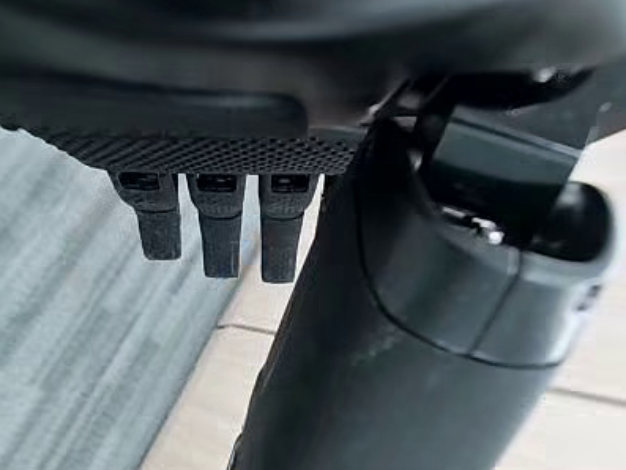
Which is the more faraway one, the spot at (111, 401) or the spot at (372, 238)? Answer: spot at (111, 401)
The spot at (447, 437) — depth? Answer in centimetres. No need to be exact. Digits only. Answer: 7
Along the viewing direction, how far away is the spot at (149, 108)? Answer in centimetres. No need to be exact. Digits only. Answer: 6
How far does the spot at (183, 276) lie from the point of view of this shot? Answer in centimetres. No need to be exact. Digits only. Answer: 79
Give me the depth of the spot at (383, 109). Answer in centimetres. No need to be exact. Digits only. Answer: 6
